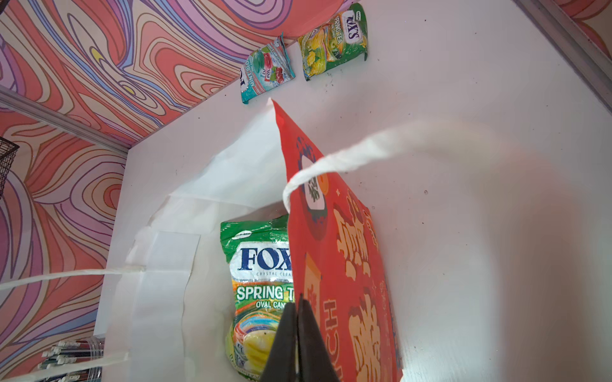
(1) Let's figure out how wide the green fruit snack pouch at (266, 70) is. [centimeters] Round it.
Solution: Roughly 14 cm.
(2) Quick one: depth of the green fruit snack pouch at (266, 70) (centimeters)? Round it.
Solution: Roughly 53 cm.
